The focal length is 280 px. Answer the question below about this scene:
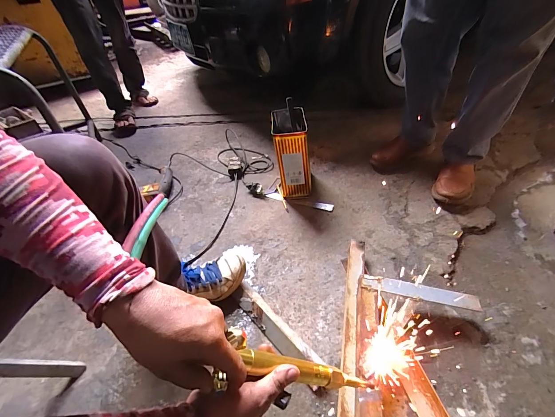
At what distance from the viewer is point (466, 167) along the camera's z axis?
904 millimetres

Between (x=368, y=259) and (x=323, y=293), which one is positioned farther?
(x=368, y=259)

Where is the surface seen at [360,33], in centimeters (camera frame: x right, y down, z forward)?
(36.4, -76.8, 122.1)

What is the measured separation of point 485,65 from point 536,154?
25.48 inches

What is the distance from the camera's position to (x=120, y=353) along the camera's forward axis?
24.96 inches

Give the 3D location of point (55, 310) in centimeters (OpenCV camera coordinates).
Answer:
(-58.5, 26.7, 73.0)

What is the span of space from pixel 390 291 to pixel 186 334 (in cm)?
48.6

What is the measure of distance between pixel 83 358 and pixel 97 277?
562 mm

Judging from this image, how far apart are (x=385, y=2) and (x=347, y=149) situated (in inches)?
22.68

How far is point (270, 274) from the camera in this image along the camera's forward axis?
0.756m

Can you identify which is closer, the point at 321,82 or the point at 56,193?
the point at 56,193

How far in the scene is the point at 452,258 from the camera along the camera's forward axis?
76.1 centimetres

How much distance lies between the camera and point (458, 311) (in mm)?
654

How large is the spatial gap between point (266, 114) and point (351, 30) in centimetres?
55.0

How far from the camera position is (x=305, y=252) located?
31.50 inches

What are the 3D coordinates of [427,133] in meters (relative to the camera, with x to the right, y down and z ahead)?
(0.578, -0.289, 1.067)

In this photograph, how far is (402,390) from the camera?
535 millimetres

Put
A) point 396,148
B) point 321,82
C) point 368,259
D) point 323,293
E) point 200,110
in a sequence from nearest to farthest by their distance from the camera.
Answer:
point 323,293
point 368,259
point 396,148
point 321,82
point 200,110

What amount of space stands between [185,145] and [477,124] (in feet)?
3.832

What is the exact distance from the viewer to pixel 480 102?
0.769 metres

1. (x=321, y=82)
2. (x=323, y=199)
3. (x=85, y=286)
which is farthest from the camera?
(x=321, y=82)

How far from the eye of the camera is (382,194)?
37.58 inches

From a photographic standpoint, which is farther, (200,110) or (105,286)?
(200,110)
